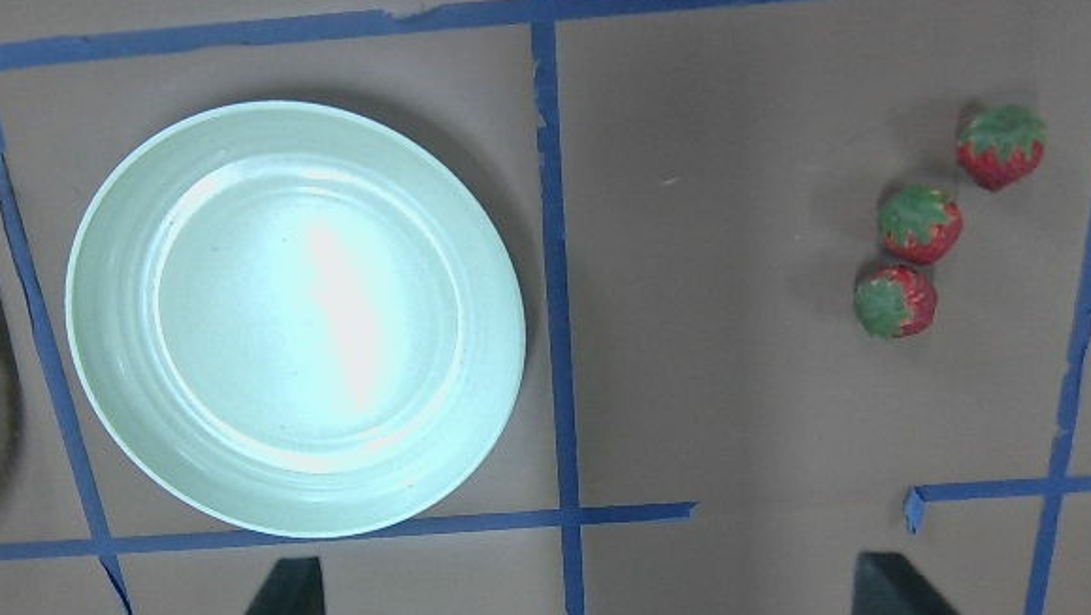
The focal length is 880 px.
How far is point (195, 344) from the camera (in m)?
0.399
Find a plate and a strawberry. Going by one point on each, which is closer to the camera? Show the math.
Plate: at (296, 321), depth ≈ 39.6 cm
Strawberry: at (1001, 146), depth ≈ 34.6 cm
Comparison: 34.6 < 39.6
Closer to the camera: strawberry
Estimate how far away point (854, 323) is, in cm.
40.1
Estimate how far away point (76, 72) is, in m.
0.364
